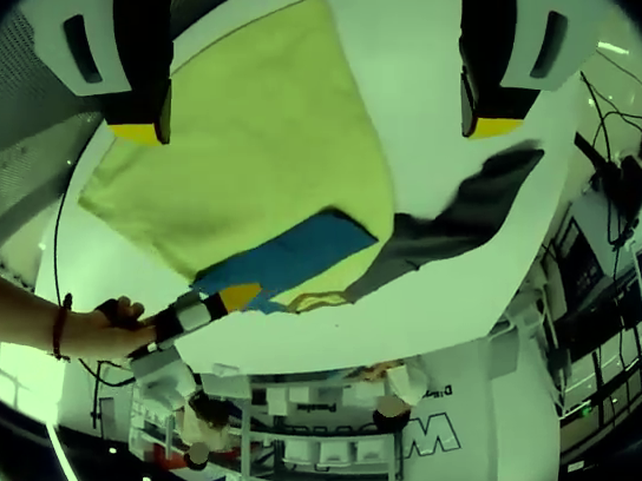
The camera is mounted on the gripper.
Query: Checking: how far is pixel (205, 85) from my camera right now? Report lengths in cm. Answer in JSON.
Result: {"result_cm": 16.1}
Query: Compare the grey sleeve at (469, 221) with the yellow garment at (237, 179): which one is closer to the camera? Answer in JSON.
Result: {"result": "yellow garment"}
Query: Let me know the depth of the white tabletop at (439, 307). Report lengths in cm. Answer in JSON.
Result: {"result_cm": 52.8}
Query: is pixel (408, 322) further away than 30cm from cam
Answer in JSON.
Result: {"result": true}
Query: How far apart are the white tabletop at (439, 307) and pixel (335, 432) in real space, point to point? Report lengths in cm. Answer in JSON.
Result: {"result_cm": 258.4}
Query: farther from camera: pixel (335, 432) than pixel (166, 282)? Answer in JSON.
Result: {"result": true}
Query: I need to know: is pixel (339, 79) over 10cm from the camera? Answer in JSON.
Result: {"result": true}
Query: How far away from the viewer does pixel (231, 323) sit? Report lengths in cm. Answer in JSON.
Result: {"result_cm": 56.1}
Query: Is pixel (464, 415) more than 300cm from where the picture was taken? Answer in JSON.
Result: {"result": false}
